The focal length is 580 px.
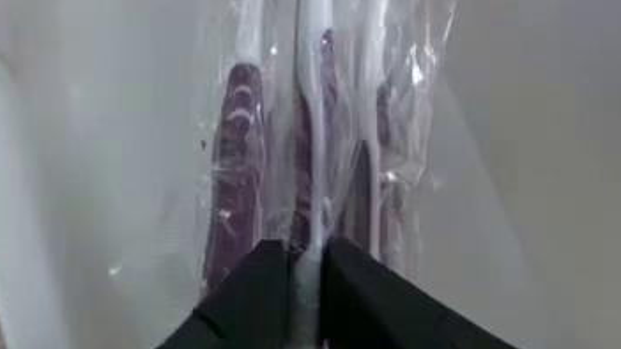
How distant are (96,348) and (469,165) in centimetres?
11.9

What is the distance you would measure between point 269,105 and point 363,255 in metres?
0.04

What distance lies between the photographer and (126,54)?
0.552ft

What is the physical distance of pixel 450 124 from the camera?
179mm

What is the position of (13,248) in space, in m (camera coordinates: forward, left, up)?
(0.149, 0.080, -0.020)

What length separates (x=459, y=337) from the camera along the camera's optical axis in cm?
7.0

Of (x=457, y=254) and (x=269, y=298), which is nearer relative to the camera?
(x=269, y=298)

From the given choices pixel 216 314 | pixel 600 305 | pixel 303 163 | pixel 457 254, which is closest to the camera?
pixel 216 314

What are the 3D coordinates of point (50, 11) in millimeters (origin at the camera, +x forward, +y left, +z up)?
(167, 78, 49)

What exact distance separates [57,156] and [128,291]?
0.04 meters

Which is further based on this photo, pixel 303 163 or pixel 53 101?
pixel 53 101

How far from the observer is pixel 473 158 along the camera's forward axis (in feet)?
0.59

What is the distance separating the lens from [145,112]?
0.17 meters

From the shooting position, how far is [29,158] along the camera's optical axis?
0.515 feet

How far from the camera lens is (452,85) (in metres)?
0.18

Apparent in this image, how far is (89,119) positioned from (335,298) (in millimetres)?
102

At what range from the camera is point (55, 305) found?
0.15m

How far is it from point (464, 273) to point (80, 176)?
4.52 inches

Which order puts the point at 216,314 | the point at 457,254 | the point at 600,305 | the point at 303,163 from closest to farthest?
the point at 216,314
the point at 303,163
the point at 600,305
the point at 457,254

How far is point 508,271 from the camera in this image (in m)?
0.17

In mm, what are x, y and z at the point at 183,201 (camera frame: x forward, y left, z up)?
(163, 37, -8)
